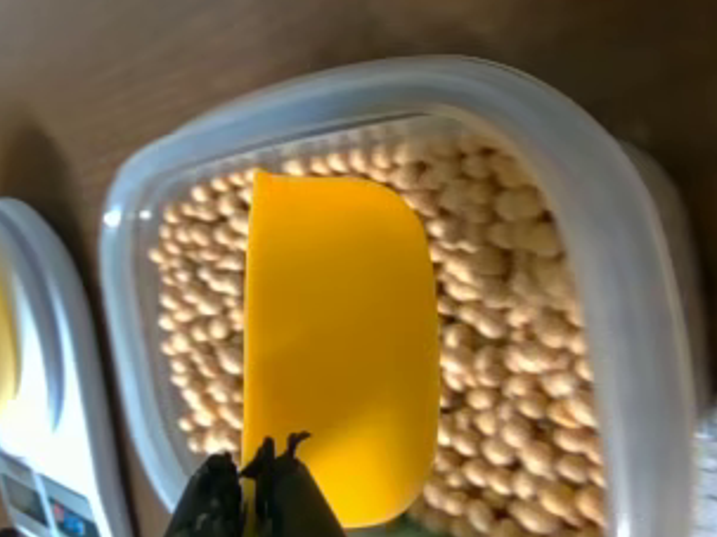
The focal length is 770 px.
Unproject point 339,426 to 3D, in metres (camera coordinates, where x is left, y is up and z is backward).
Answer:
(0.003, -0.021, -0.101)

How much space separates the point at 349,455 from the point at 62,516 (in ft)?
1.277

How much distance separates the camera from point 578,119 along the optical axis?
0.426 feet

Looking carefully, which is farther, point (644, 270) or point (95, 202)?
point (95, 202)

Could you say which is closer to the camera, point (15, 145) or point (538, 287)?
point (538, 287)

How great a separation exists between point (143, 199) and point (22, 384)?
0.220 metres

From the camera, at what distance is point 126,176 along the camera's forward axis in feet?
0.697

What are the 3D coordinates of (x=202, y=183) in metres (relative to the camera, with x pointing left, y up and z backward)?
(0.045, 0.024, -0.214)

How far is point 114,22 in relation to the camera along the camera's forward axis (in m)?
0.331

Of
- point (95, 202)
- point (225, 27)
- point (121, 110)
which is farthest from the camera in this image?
point (95, 202)

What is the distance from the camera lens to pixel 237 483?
8.7 cm

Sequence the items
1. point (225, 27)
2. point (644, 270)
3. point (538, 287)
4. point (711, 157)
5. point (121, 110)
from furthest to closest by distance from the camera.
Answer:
point (121, 110)
point (225, 27)
point (711, 157)
point (538, 287)
point (644, 270)

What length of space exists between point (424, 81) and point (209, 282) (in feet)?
0.328

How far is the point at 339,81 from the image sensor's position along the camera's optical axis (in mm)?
159

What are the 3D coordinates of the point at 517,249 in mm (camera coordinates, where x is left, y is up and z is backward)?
(-30, 4, -159)

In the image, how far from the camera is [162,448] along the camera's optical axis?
0.230m

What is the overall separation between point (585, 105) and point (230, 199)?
0.093 m

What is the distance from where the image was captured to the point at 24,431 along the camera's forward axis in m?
0.405

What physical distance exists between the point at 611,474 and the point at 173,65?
9.48 inches

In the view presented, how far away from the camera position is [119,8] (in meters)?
0.326

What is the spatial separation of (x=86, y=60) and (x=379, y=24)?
18.2cm

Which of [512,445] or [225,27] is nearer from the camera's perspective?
[512,445]

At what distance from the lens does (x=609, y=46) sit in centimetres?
19.3
